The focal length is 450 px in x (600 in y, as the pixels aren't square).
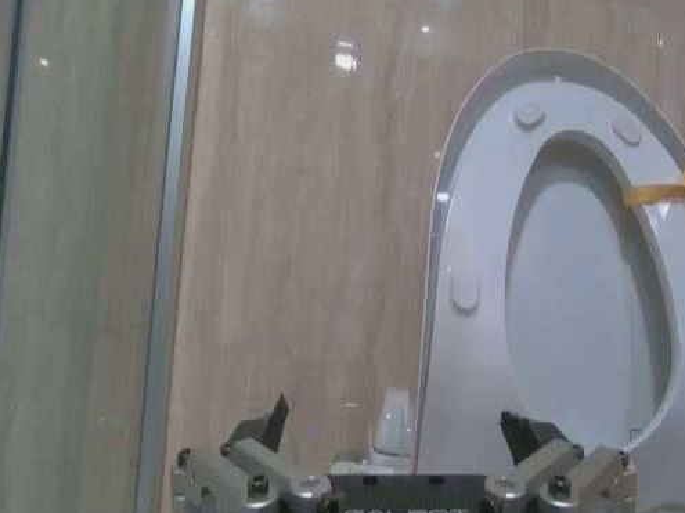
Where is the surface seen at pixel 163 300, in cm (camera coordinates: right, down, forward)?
(-30.1, 5.7, 77.3)

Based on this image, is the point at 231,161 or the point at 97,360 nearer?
the point at 97,360

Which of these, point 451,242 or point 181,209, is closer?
point 451,242

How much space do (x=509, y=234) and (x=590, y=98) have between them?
20.2cm

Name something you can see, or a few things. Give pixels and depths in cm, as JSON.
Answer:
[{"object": "raised lid", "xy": [580, 306], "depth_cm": 54.9}]

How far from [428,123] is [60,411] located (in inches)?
26.46

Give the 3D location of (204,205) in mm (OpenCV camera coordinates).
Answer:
(-242, -67, 802)

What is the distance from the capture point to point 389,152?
2.688 ft

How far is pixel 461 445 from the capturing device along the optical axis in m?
0.470

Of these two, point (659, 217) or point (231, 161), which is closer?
point (659, 217)

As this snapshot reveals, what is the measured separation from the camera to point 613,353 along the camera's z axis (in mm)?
536

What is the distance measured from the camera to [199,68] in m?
0.835

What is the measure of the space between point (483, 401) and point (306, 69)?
0.572 m

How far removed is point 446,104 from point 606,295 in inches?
15.96

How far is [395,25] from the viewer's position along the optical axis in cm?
85.1

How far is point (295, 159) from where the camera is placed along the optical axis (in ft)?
2.681

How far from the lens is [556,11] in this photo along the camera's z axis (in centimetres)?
84.7

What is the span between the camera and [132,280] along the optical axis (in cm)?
72.9
